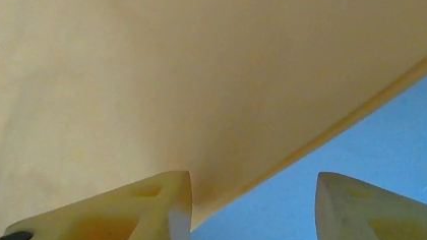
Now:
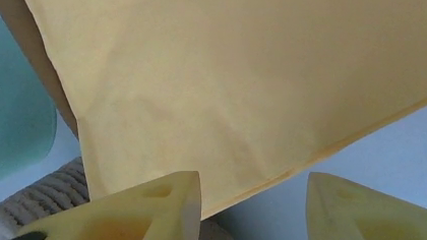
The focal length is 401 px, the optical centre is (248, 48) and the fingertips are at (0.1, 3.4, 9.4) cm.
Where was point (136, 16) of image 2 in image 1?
[27, 89]
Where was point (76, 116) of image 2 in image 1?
out of view
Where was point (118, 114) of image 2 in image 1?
[13, 189]
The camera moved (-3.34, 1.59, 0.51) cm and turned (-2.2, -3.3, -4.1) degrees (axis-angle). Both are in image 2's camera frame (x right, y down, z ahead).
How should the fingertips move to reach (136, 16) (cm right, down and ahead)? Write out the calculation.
In image 1: (27, 89)
Lens distortion: small
Without the rotation = (27, 89) rotated by (2.2, 3.3, 4.1) degrees = (55, 58)
Shift in x = 55 - 136 = -81 px
Pixels from centre = 55 - 248 = -193 px
Depth = (focal length × move right - pixels from centre × move ahead) / shift = (401 × (-3.34) - (-193) × 0.51) / (-81) = (-1339.34 - (-98.43)) / (-81) = -1240.91 / (-81) = 15.3 cm
Right of the camera = (x - centre x) × depth / focal length = (136 - 248) × 15.3 / 401 = -4.3 cm
Down from the camera = (y - centre y) × depth / focal length = (16 - 48) × 15.3 / 401 = -1.2 cm
Offset = (right, down, depth) - fingertips = (-4.3, -1.2, 15.3) - (0.1, 3.4, 9.4) = (-4.4, -4.6, 5.9) cm
Would closing now pinch that exact spot? no
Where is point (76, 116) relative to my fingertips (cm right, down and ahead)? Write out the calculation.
In image 1: out of view, so can't triangulate
Estimated depth ≈ 15.7 cm
Right of the camera = (x - centre x) × depth / focal length = (76 - 248) × 15.7 / 401 = -6.7 cm
Down from the camera = (y - centre y) × depth / focal length = (116 - 48) × 15.7 / 401 = 2.7 cm
Offset = (right, down, depth) - fingertips = (-6.7, 2.7, 15.7) - (0.1, 3.4, 9.4) = (-6.8, -0.7, 6.3) cm
Would closing now pinch that exact spot? no
